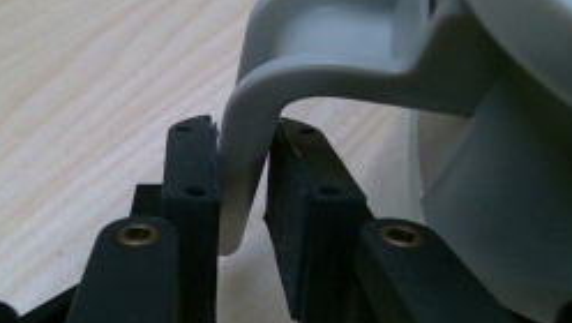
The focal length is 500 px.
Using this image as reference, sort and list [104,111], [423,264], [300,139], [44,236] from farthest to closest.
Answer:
[104,111] → [44,236] → [300,139] → [423,264]

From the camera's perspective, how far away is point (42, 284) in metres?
0.134

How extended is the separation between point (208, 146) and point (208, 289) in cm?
2.9

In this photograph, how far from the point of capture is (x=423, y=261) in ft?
0.238

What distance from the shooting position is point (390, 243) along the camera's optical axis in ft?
0.252

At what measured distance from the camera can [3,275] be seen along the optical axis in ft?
0.440

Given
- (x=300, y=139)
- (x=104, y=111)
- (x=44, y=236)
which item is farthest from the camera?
(x=104, y=111)

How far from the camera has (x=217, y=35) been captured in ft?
0.647

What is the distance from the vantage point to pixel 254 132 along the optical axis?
0.093 metres

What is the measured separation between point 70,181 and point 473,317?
129mm

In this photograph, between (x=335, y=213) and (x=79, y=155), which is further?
(x=79, y=155)

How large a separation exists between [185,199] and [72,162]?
0.311ft

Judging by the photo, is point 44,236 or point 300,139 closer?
point 300,139

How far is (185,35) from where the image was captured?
0.195 metres

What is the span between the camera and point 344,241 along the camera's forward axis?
8.4cm

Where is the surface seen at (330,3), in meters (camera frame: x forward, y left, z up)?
(0.101, -0.008, 0.031)

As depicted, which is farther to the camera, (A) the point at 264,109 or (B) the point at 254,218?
(B) the point at 254,218

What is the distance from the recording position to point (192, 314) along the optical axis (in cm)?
8.3

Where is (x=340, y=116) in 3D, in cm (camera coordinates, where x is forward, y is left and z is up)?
(18.1, -1.8, 1.6)

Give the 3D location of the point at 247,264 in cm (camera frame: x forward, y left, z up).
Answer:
(14.6, 1.1, -3.0)

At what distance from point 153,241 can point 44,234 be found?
3.46 inches

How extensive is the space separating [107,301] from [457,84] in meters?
0.057
